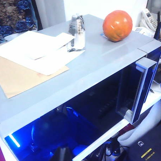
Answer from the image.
Query: Do we move right or left to line up with the brown sheet seen at (x=15, y=78)? Format: JSON
Result: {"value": "left"}
Query: Could you work out how far sideways the hand needs to shift to line up with the foil packet seen at (x=77, y=33)? Answer in centimeters. Format: JSON Count right as positive.
Result: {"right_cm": 0.2}
Query: Tell me the distance from the viewpoint to the foil packet seen at (x=77, y=33). Answer in centimeters. Format: JSON
Result: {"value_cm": 47.3}
Query: Suppose you drive the end effector forward by 61 centimetres. Would you still come up short of the brown sheet seen at (x=15, y=78)? Format: JSON
Result: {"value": false}
